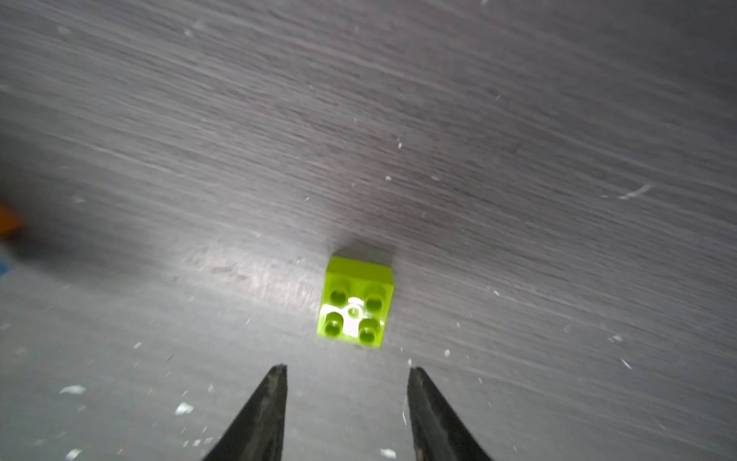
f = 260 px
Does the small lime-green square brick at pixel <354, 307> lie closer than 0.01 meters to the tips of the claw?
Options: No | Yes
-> No
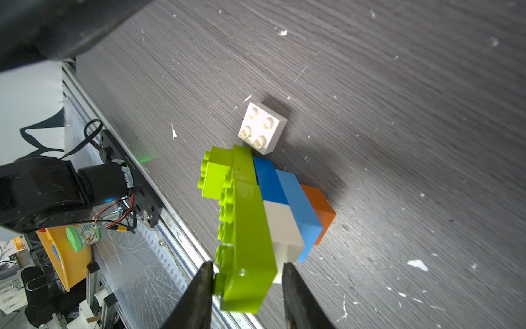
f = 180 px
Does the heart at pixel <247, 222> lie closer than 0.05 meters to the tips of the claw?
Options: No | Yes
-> Yes
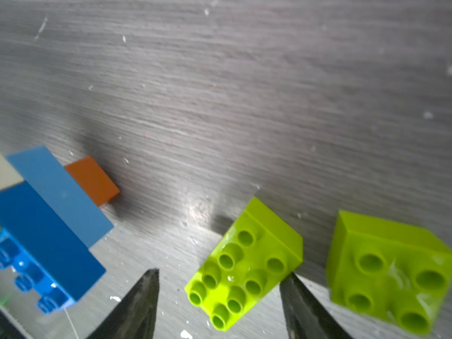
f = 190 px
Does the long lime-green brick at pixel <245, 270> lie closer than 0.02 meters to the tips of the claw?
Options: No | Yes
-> Yes
